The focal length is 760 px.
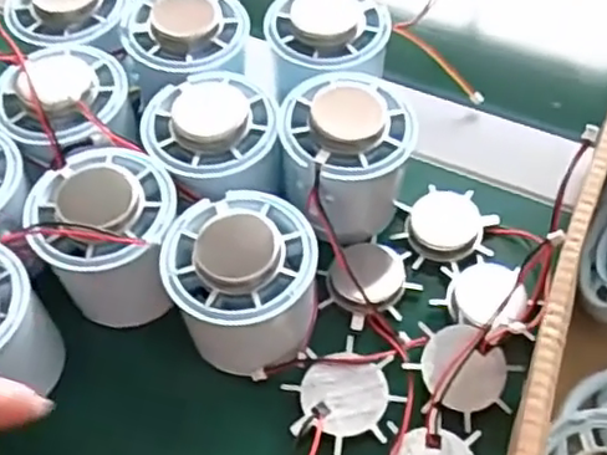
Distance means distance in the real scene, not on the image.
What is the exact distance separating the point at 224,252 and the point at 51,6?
0.156 m

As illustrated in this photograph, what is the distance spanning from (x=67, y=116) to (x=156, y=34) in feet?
0.177

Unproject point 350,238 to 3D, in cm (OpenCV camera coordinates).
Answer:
(2.0, 0.5, 32.5)

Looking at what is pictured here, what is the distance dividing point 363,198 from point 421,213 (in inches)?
1.25

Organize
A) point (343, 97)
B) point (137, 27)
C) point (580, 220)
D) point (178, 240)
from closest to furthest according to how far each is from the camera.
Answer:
1. point (580, 220)
2. point (178, 240)
3. point (343, 97)
4. point (137, 27)

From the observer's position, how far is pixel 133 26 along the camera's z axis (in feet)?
1.105

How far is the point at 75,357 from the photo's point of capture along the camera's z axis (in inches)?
12.65

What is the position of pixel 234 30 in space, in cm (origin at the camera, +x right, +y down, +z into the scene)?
(-3.1, -8.7, 33.7)

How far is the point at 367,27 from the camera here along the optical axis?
33.3cm

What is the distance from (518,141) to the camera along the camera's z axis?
370 mm

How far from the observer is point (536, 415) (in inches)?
8.44

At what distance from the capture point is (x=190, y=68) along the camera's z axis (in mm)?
324

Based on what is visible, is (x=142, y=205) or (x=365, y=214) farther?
(x=365, y=214)

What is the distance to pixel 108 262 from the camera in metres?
0.275

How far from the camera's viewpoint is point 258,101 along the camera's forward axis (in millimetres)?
311

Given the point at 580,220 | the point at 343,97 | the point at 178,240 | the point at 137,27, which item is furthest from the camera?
the point at 137,27

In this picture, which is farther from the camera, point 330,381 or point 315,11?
point 315,11

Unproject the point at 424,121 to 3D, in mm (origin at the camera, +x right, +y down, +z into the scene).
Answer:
(60, -53, 373)

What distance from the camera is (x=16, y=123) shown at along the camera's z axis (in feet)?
1.035

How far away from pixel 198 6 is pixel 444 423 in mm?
205

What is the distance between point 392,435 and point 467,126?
0.169m

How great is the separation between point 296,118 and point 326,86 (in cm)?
1.8
